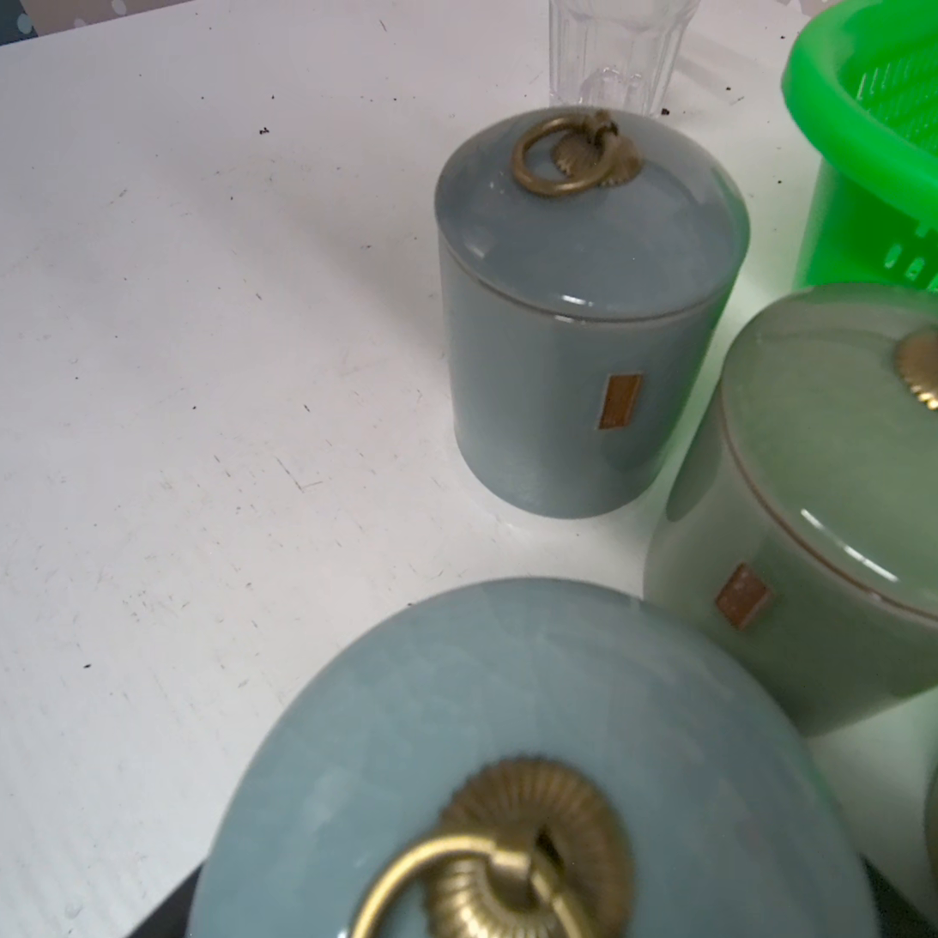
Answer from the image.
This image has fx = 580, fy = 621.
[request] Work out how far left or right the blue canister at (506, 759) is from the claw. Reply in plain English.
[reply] The lateral move that lines the hand up with the blue canister at (506, 759) is 0.003 m left.
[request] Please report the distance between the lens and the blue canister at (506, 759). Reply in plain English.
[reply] Relative to the camera, the blue canister at (506, 759) sits at a depth of 0.065 m.
